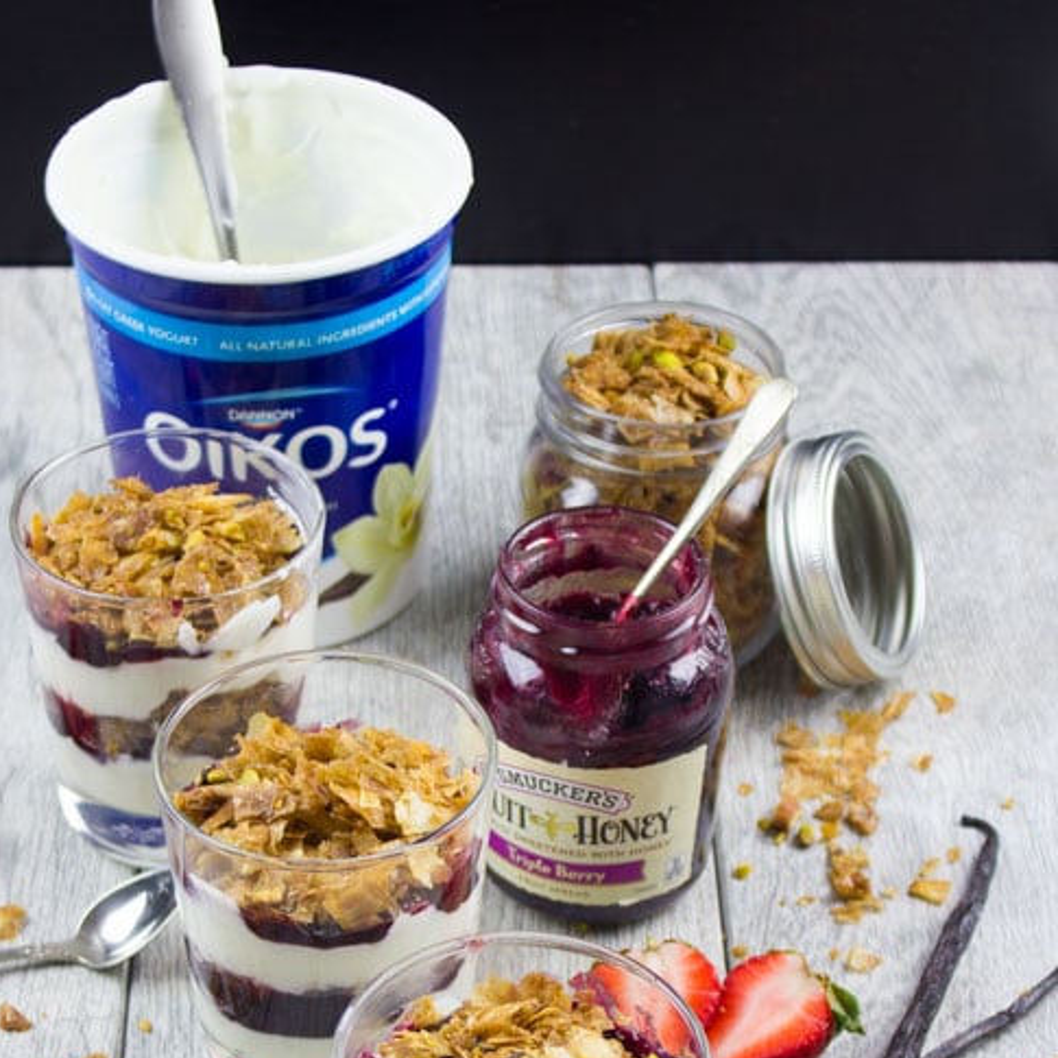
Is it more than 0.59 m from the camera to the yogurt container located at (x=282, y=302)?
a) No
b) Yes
b
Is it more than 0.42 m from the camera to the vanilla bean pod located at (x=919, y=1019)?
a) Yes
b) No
a
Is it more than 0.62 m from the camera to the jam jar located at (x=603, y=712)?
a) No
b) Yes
b
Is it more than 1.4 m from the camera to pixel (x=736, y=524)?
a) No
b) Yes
a
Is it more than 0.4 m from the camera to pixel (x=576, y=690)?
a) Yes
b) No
a
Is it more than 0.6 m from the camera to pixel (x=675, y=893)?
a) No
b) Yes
b
